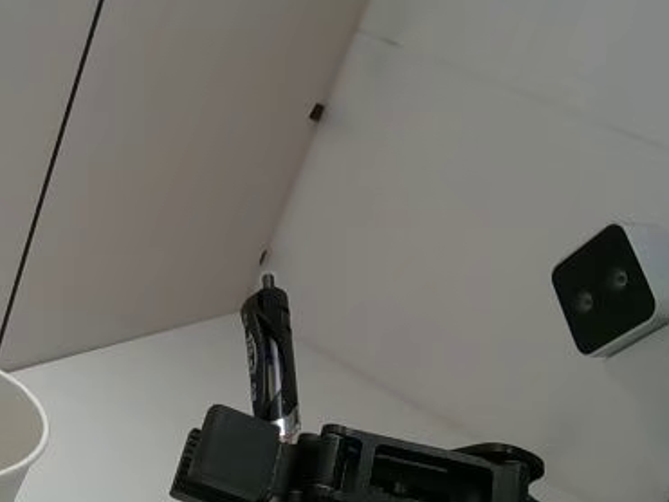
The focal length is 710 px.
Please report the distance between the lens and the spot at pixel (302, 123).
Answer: 773 millimetres
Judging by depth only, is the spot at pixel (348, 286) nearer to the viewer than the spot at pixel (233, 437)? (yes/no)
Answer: no
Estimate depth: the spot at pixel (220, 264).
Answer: 740 millimetres
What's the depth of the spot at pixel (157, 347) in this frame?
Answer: 648 millimetres
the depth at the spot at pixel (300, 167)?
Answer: 815 millimetres
